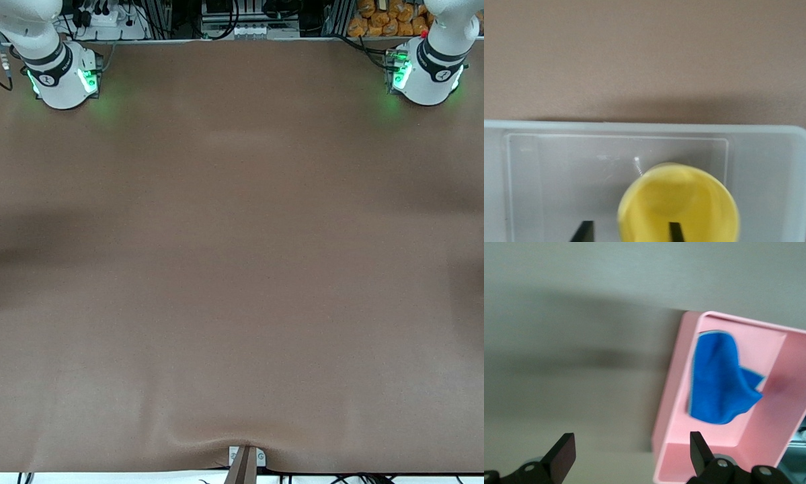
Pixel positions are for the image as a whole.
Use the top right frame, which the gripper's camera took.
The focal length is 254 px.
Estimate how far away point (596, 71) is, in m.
0.231
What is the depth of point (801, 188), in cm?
16.7
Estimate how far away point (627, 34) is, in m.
0.228
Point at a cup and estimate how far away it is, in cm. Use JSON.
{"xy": [679, 211], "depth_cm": 22.5}
